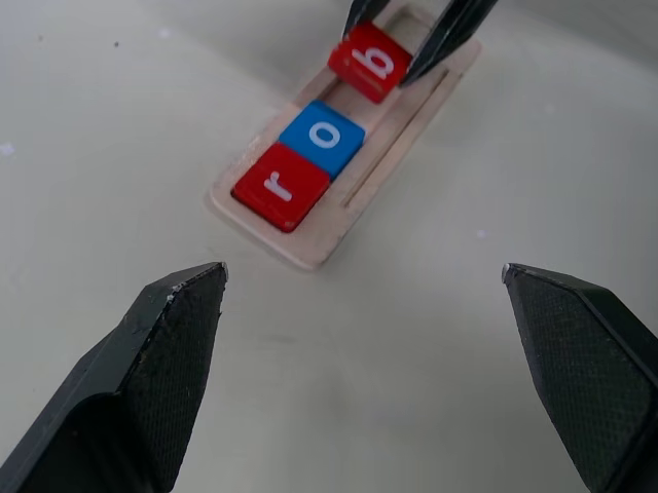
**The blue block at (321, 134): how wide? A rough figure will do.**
About 0.03 meters

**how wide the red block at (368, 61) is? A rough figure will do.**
About 0.03 meters

